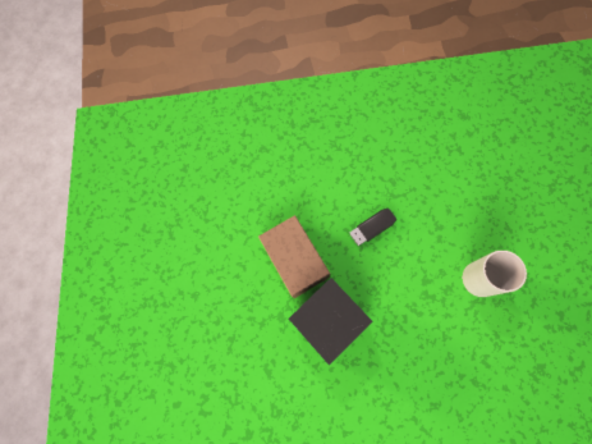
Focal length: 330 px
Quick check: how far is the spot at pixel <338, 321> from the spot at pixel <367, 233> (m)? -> 0.09 m.
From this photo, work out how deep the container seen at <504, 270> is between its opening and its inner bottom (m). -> 0.03 m.
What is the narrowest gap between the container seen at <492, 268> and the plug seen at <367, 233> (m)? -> 0.07 m.
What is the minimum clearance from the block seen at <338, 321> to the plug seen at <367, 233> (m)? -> 0.04 m.
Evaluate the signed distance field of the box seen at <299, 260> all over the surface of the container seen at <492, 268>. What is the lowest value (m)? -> 0.11 m.
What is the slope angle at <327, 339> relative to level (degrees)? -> 0 deg.
